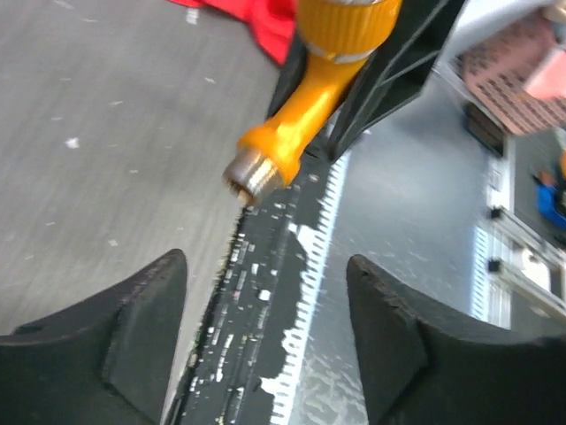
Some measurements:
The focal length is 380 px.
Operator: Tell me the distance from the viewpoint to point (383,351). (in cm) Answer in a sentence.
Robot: That's 9.2 centimeters.
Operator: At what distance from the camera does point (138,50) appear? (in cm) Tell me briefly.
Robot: 42.9 centimeters, roughly.
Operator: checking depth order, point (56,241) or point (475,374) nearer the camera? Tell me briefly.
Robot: point (475,374)
